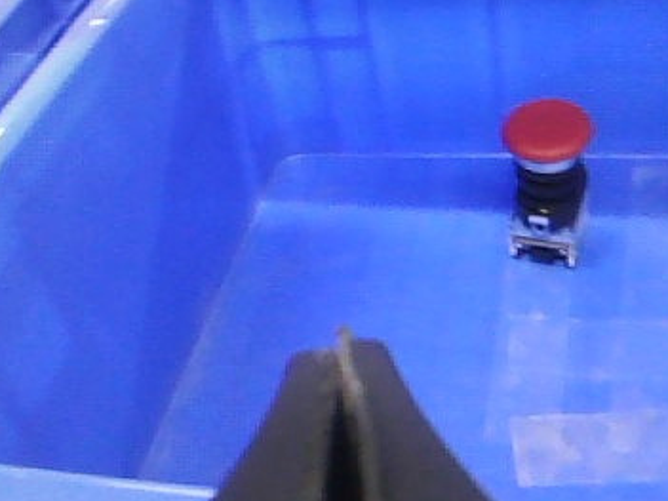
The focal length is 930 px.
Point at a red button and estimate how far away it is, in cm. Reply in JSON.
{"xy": [549, 130], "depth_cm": 40.2}
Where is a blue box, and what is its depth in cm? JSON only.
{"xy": [265, 120], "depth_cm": 51.5}
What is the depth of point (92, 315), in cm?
35.7
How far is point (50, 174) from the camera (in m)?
0.333
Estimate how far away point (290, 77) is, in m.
0.504
